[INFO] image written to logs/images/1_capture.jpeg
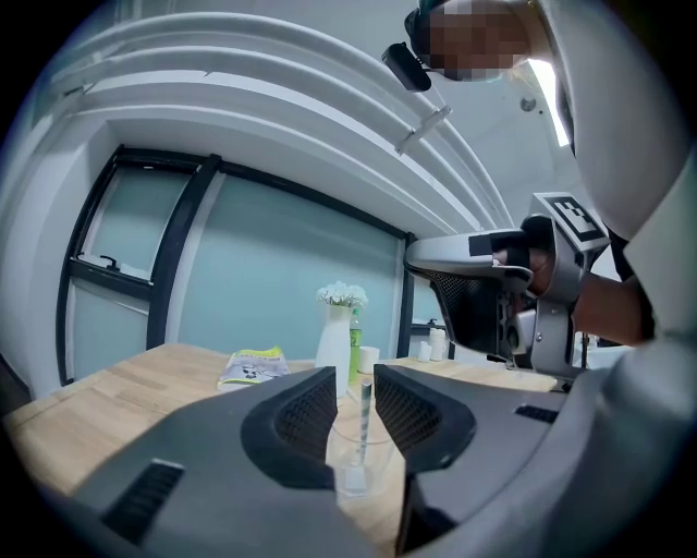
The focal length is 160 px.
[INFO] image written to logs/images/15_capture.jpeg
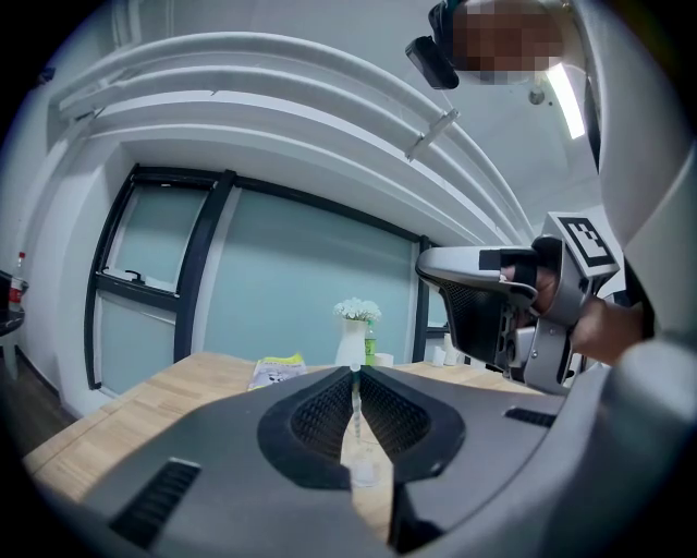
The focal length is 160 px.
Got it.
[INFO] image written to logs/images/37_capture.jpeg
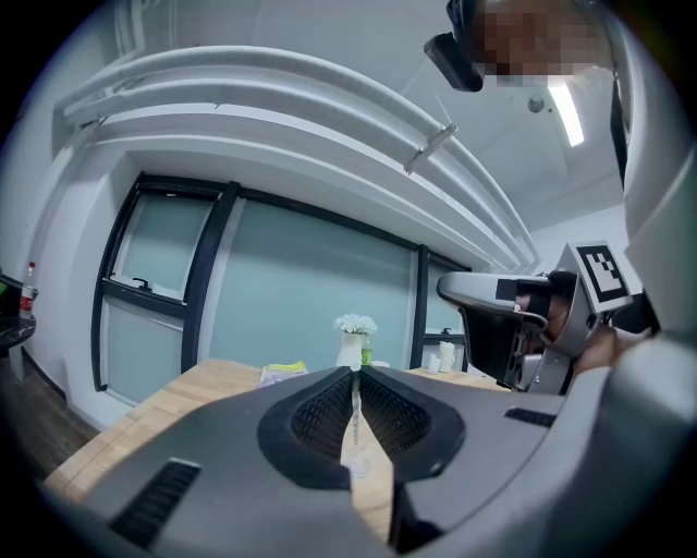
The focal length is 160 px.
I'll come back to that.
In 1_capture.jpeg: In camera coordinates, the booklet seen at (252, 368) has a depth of 371 mm.
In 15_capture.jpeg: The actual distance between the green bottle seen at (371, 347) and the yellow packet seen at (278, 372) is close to 316 mm.
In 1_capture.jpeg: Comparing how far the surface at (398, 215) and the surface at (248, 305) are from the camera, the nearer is the surface at (248, 305).
